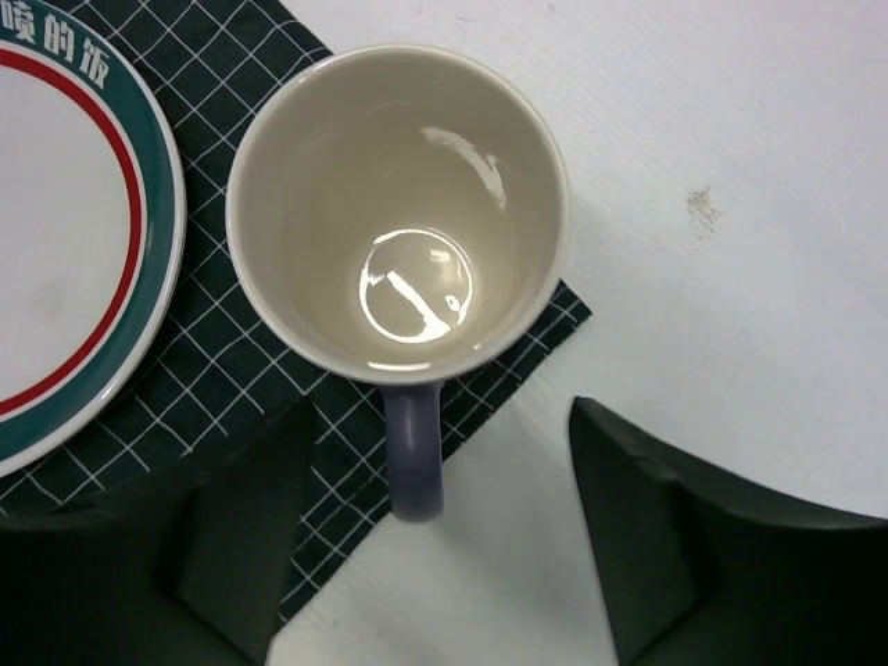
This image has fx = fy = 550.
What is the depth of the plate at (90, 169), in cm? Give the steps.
Real span ~ 14.9 cm
Opposite edges: (92, 32), (92, 418)
Span in pixels = 418 - 32 = 386 px
Distance = focal length * real span / span in pixels = 550 * 14.9 / 386 = 21.2 cm
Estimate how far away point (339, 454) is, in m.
0.210
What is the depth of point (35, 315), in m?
0.214
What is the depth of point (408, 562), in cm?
21.3
